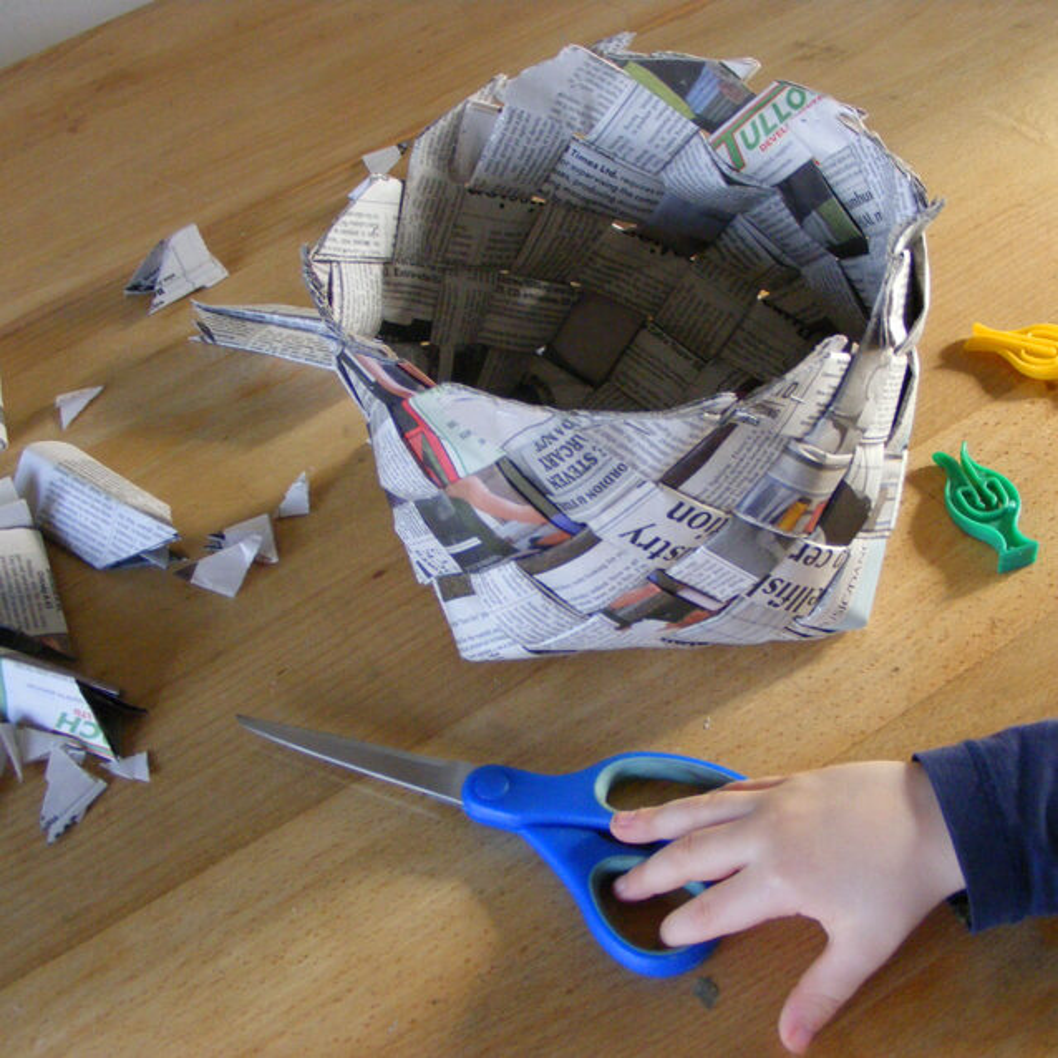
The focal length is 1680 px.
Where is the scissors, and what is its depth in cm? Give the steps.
Location: (538, 816)
Edges: (239, 717), (702, 886)
Size in pixels = √((702 − 239)² + (886 − 717)²) = 493 px
Real size ≈ 17.5 cm
Depth = focal length × real size ÷ size in pixels = 1680 × 17.5 ÷ 493 = 59.6 cm
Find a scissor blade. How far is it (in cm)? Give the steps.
Location: (370, 758)
Edges: (239, 722), (461, 785)
Size in pixels = √((461 − 239)² + (785 − 722)²) = 231 px
Real size ≈ 8.5 cm
Depth = focal length × real size ÷ size in pixels = 1680 × 8.5 ÷ 231 = 61.8 cm
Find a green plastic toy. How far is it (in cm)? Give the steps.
Location: (985, 508)
Edges: (941, 451), (1027, 564)
Size in pixels = √((1027 − 941)² + (564 − 451)²) = 142 px
Real size ≈ 5.6 cm
Depth = focal length × real size ÷ size in pixels = 1680 × 5.6 ÷ 142 = 66.3 cm
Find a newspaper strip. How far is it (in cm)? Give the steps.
Location: (90, 506)
Edges: (19, 461), (163, 548)
Size in pixels = √((163 − 19)² + (548 − 461)²) = 168 px
Real size ≈ 7.1 cm
Depth = focal length × real size ÷ size in pixels = 1680 × 7.1 ÷ 168 = 71.0 cm
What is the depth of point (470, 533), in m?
0.59
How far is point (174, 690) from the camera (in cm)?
66.0
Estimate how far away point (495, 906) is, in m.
0.59
